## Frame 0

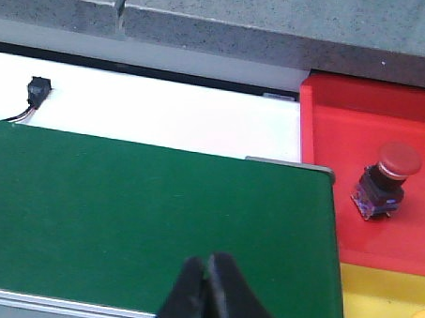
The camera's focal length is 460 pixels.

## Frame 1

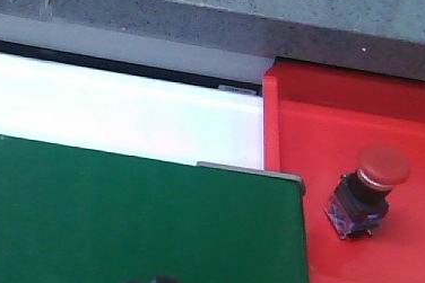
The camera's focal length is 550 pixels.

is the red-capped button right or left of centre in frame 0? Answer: right
